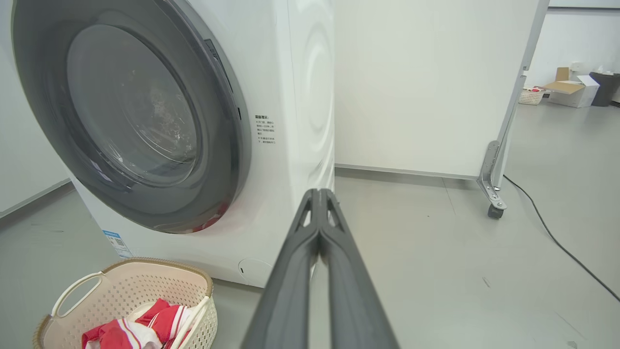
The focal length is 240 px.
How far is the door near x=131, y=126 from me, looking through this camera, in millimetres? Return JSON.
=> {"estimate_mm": 465}
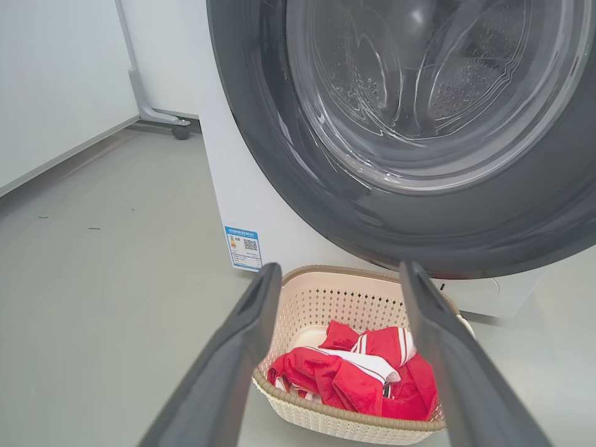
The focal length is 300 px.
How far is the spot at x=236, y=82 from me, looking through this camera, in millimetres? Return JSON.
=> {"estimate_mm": 381}
